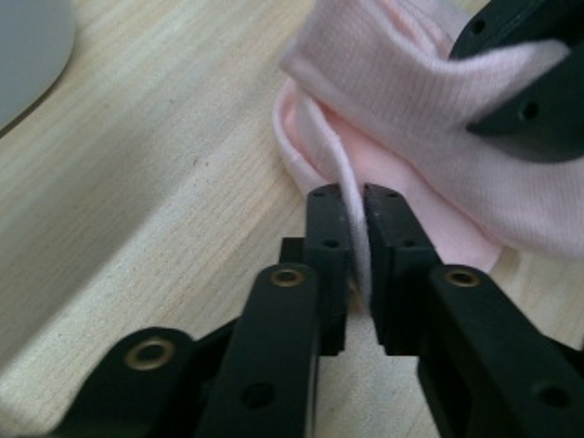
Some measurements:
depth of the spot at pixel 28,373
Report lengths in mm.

About 96 millimetres

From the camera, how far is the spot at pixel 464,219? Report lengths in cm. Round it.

About 10 centimetres

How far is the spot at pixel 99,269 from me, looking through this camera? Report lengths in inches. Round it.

About 4 inches

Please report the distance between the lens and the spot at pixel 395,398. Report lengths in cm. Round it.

About 10 centimetres

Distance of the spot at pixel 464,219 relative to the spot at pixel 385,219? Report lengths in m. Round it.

About 0.04 metres

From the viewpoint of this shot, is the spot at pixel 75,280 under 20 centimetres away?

Yes

